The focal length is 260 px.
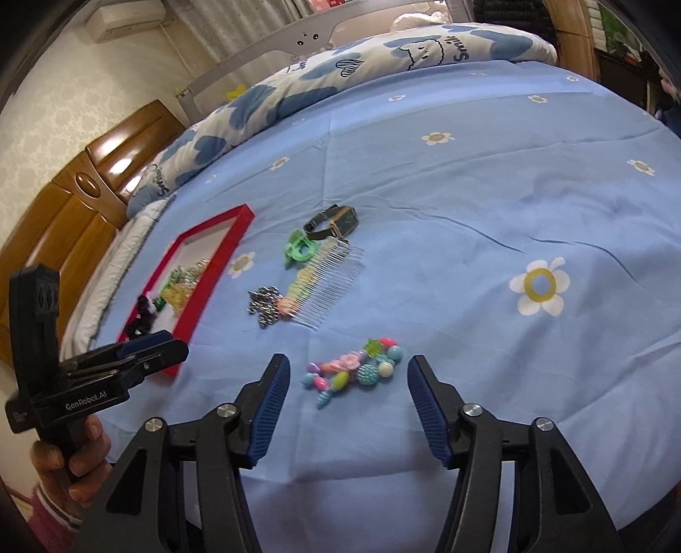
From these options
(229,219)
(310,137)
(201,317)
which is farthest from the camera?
(310,137)

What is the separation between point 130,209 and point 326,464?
4.111 feet

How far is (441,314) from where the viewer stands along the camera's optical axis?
173 mm

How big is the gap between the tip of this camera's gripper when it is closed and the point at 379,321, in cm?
6.9

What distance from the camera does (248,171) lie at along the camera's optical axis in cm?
56.1

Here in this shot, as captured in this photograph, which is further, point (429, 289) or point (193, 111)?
point (193, 111)

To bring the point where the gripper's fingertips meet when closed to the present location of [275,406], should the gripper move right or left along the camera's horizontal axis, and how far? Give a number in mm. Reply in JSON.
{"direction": "left", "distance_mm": 29}

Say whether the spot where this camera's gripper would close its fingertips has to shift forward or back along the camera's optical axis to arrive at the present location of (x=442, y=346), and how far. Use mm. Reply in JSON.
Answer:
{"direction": "forward", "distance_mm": 28}

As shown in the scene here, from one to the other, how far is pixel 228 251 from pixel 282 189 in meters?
0.147

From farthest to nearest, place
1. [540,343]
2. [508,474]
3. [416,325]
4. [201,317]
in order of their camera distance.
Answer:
[201,317] > [416,325] > [540,343] > [508,474]

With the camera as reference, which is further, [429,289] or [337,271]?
[337,271]

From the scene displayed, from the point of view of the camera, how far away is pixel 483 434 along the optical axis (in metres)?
0.063

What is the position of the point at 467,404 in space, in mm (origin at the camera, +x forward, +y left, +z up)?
(76, -41, -38)

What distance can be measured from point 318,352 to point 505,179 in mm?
262

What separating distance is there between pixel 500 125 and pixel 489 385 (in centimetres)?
39.9

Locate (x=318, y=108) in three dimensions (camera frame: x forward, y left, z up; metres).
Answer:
(0.710, 0.091, 0.608)

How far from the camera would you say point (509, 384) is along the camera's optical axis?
122 mm

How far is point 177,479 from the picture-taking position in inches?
2.09

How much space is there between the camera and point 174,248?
1.475 ft

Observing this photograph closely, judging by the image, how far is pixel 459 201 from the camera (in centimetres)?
23.7

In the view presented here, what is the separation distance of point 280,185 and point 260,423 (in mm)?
430

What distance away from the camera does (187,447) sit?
61mm

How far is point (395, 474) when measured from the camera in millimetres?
120

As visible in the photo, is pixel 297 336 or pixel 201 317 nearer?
pixel 297 336

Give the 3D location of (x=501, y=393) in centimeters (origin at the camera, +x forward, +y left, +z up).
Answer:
(12.2, -8.8, -5.7)

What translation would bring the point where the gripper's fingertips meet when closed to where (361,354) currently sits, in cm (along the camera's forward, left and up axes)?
(4.8, -1.0, -0.6)

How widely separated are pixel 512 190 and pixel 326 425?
0.274 metres
